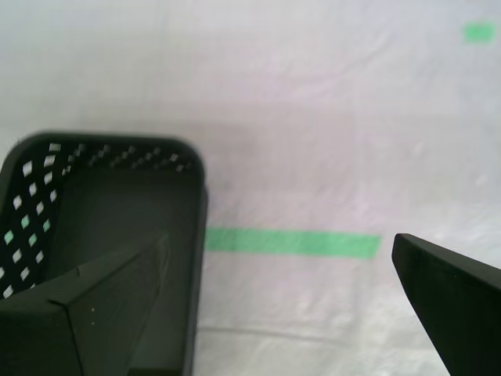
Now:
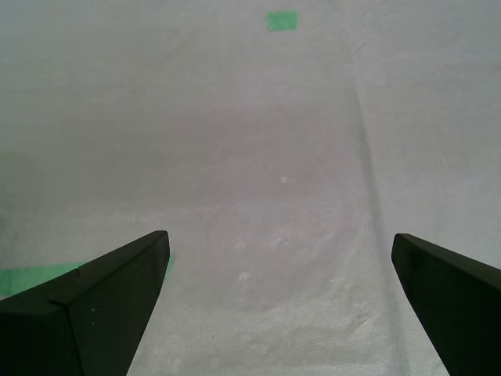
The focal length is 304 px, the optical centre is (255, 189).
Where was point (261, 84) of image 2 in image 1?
[458, 91]
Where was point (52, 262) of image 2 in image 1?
[270, 228]
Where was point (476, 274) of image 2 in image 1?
on the gripper
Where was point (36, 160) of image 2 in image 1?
[255, 136]
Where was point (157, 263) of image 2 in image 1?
on the gripper
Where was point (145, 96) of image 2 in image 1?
[352, 90]
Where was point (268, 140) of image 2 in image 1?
[465, 144]
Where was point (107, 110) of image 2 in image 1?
[318, 99]
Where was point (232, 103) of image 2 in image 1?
[431, 106]
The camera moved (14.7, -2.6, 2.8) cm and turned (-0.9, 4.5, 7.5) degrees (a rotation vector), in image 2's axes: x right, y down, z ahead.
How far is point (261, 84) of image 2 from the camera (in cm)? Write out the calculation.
Same point in image 1: (458, 91)
Lens distortion: small
With the camera's turn undone = (458, 91) rotated by (0.9, -4.5, -7.5) degrees = (412, 67)
Parallax in x = 412 - 261 = 151 px
Pixels from centre = 412 - 255 = 157 px
Depth = (focal length × move right - pixels from centre × move ahead) / parallax = (304 × 14.7 - 157 × 2.8) / 151 = (4468.8 - 439.6) / 151 = 4029.2 / 151 = 26.7 cm
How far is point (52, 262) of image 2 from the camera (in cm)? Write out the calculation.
Same point in image 1: (270, 228)
Lens distortion: small
With the camera's turn undone = (270, 228) rotated by (0.9, -4.5, -7.5) degrees = (251, 222)
Parallax in x = 251 - 52 = 199 px
Pixels from centre = 251 - 255 = -4 px
Depth = (focal length × move right - pixels from centre × move ahead) / parallax = (304 × 14.7 - (-4) × 2.8) / 199 = (4468.8 - (-11.2)) / 199 = 4480 / 199 = 22.5 cm
